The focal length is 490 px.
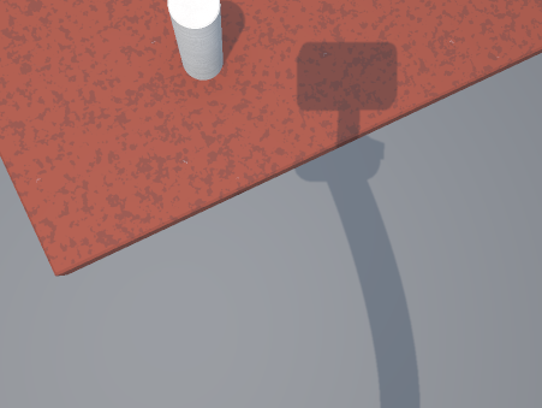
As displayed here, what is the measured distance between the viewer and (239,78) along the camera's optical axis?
38.2 cm

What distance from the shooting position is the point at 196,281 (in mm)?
1016

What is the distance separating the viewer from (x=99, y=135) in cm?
36.8

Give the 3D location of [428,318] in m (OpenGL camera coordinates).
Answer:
(0.343, -0.249, -1.047)

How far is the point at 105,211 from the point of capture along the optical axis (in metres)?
0.363

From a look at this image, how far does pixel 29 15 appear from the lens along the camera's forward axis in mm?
374

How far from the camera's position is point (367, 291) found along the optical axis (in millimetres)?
1042

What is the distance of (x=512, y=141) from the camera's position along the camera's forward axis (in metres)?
1.105

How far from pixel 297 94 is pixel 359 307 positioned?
0.742m

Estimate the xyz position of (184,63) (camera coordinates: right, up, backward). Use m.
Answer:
(-0.064, 0.104, -0.360)

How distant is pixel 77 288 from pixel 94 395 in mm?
216

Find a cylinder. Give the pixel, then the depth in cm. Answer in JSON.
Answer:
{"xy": [197, 27], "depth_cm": 29.3}

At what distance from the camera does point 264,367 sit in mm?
1009
